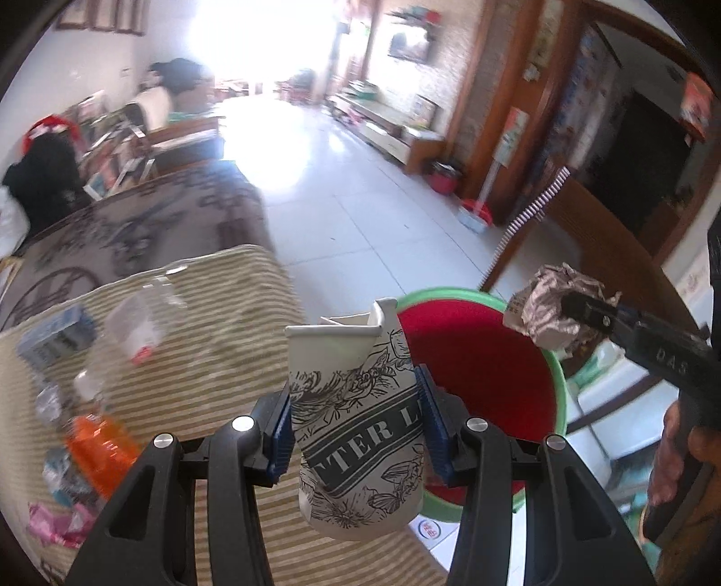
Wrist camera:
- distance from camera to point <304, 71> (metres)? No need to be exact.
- The camera's distance to point <304, 71> comes out to 3.3 m.
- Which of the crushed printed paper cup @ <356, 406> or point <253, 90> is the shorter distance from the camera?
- Of the crushed printed paper cup @ <356, 406> and point <253, 90>, the camera is closer to the crushed printed paper cup @ <356, 406>.
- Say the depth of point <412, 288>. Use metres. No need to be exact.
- From the viewpoint of this photo, point <412, 288> is 1.4 m away.
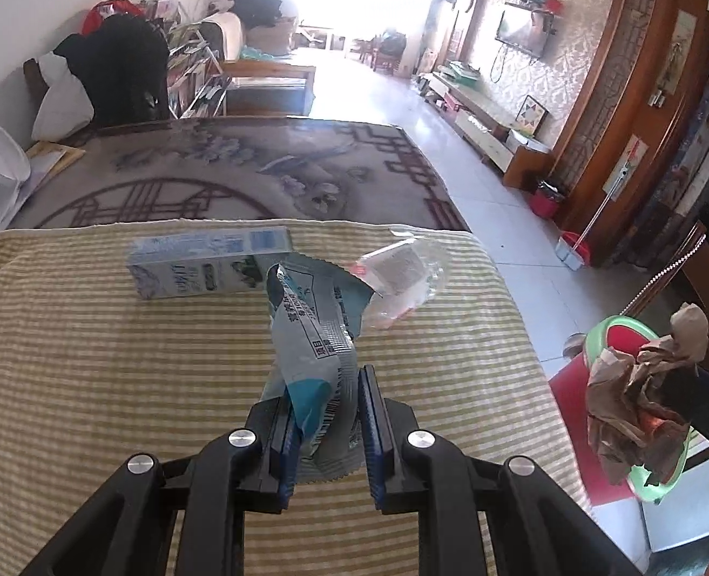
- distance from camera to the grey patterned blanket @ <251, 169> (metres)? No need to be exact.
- The camera's distance to the grey patterned blanket @ <251, 169> comes out to 0.4 m.
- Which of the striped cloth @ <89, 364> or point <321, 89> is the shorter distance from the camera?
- Of the striped cloth @ <89, 364> and point <321, 89>, the camera is closer to the striped cloth @ <89, 364>.
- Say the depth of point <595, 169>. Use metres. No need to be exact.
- From the viewpoint of this photo, point <595, 169> is 1.7 m away.
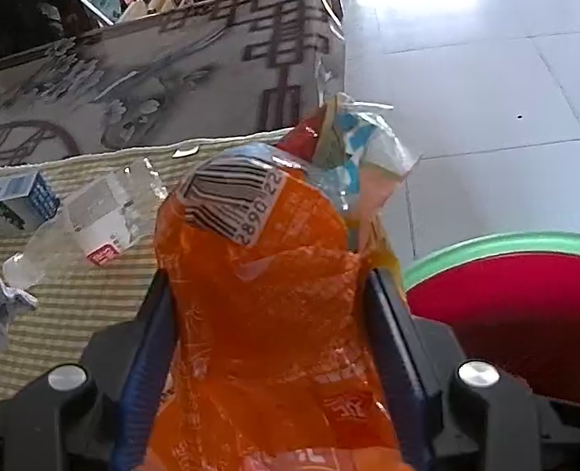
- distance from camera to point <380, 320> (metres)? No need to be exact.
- The camera's distance to point <380, 320> comes out to 0.1 m.
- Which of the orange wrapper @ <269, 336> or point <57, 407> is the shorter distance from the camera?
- Of the orange wrapper @ <269, 336> and point <57, 407>, the camera is closer to point <57, 407>.
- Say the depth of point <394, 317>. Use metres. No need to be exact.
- From the viewpoint of this photo, point <394, 317> is 0.1 m away.
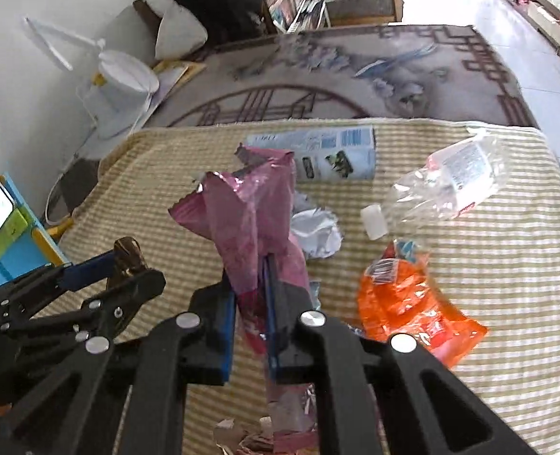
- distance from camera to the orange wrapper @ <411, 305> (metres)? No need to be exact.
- The camera's distance to the orange wrapper @ <411, 305> comes out to 0.2 m.
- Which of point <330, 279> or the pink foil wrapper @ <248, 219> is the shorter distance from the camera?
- Of point <330, 279> and the pink foil wrapper @ <248, 219>, the camera is closer to the pink foil wrapper @ <248, 219>.
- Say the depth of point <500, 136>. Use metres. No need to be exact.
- From the viewpoint of this photo, point <500, 136> is 0.3 m away.
